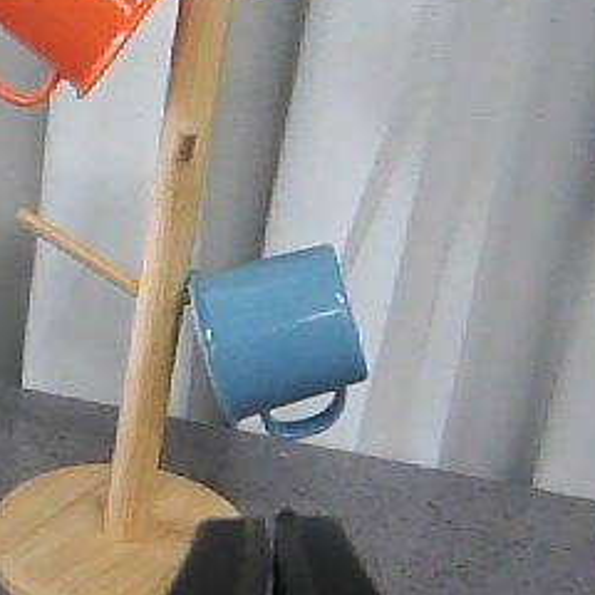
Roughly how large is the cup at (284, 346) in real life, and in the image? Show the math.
Physical size ≈ 6.8 cm
Endpoints: (206, 366), (355, 329)
Size in the image = √((355 − 206)² + (366 − 329)²) = 154 px
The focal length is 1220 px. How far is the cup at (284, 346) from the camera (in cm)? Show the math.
Depth = focal length × physical size / size in the image = 1220 × 6.8 / 154 = 53.9 cm
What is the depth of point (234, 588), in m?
0.096
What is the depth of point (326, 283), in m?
0.540
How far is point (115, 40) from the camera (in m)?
0.476
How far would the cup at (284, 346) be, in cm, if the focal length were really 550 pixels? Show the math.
Depth = focal length × physical size / size in the image = 550 × 6.8 / 154 = 24.3 cm
